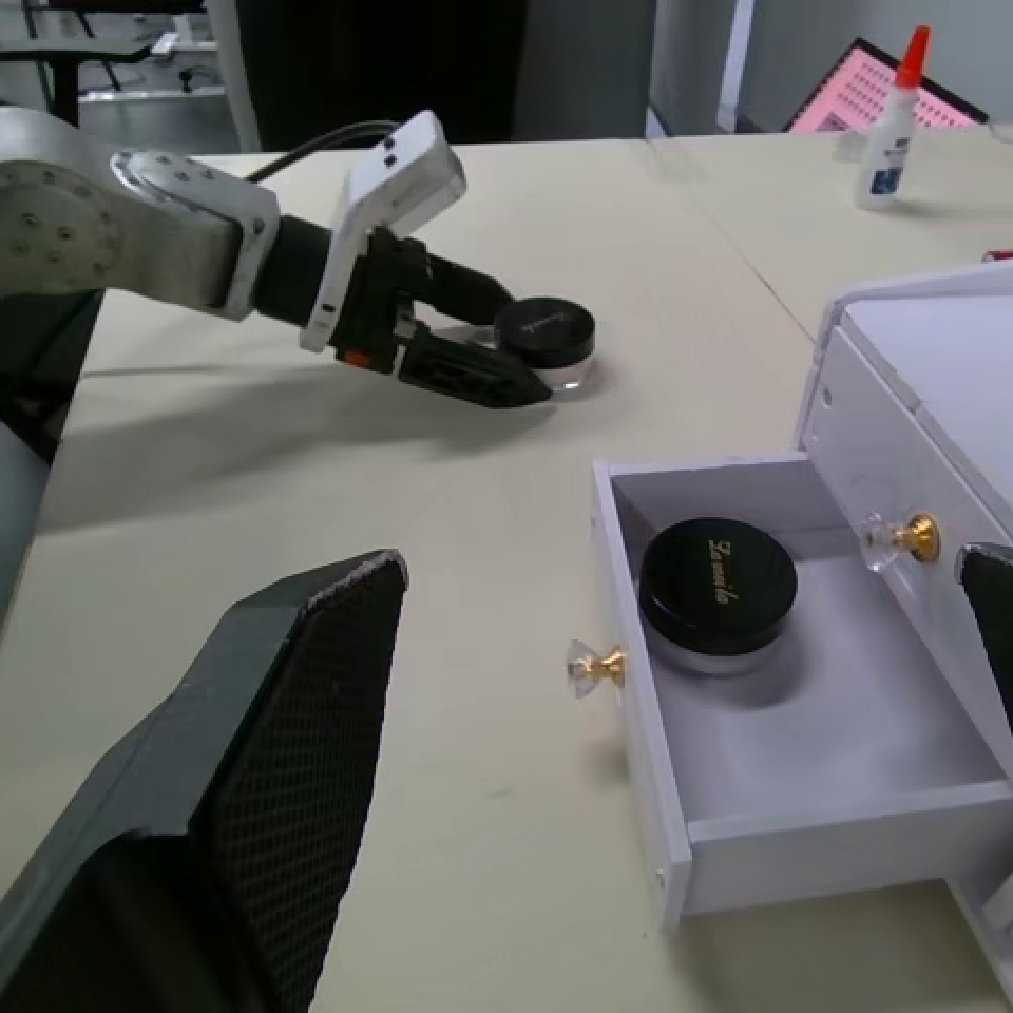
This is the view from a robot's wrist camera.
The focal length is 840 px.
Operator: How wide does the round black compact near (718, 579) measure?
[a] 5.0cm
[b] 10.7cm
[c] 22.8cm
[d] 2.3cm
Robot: a
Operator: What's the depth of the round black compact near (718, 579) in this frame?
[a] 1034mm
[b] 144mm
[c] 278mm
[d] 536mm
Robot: c
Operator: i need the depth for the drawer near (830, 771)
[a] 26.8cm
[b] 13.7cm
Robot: a
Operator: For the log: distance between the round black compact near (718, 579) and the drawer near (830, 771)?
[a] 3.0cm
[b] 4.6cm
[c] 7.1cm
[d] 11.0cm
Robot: c
